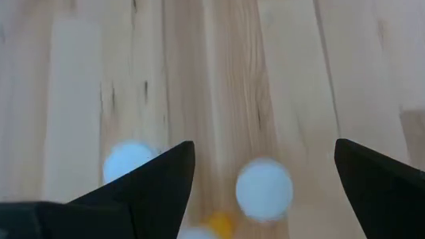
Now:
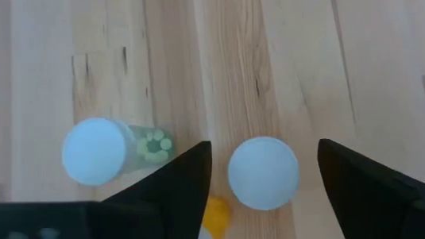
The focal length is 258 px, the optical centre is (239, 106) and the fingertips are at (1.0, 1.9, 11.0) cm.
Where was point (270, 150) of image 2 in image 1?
[269, 171]
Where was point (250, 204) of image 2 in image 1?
[254, 213]
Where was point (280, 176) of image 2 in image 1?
[277, 191]
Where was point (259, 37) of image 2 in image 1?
[261, 75]
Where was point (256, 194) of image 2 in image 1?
[258, 204]
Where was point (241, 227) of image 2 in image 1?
out of view
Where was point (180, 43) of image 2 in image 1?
[194, 78]
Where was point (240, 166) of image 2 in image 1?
[244, 183]
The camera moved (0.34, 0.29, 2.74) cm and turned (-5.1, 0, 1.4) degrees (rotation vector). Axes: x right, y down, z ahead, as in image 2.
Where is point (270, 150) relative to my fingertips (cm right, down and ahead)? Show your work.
Match in image 1: (269, 171)
Lens distortion: small
With the camera's turn undone = (269, 171) rotated by (5.1, 0, -1.4) degrees = (270, 146)
Shift in y = 146 - 150 = -4 px, too small to triangulate
Depth by eye ≈ 9.4 cm
Right of the camera = (x - centre x) * depth / focal length = (270 - 239) * 9.4 / 258 = 1.1 cm
Down from the camera = (y - centre y) * depth / focal length = (150 - 106) * 9.4 / 258 = 1.6 cm
From the fingertips = (right, down, depth) - fingertips = (1.1, 1.6, 9.4) - (1.0, 1.9, 11.0) = (0.1, -0.3, -1.6) cm
Between the fingers? yes
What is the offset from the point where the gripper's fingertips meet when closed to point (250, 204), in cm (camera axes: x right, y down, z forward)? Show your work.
Match in image 1: (254, 213)
Lens distortion: small
With the camera's turn undone = (254, 213) rotated by (5.1, 0, -1.4) degrees = (256, 187)
Shift in y = 187 - 204 = -17 px
Pixels from centre = 187 - 106 = 81 px
Depth = (focal length * move down - pixels from centre * move ahead) / shift = (258 * 0.29 - 81 * 2.74) / (-17) = (74.82 - 221.94) / (-17) = -147.12 / (-17) = 8.7 cm
Right of the camera = (x - centre x) * depth / focal length = (250 - 239) * 8.7 / 258 = 0.4 cm
Down from the camera = (y - centre y) * depth / focal length = (204 - 106) * 8.7 / 258 = 3.3 cm
From the fingertips = (right, down, depth) - fingertips = (0.4, 3.3, 8.7) - (1.0, 1.9, 11.0) = (-0.6, 1.4, -2.3) cm
Between the fingers? maybe
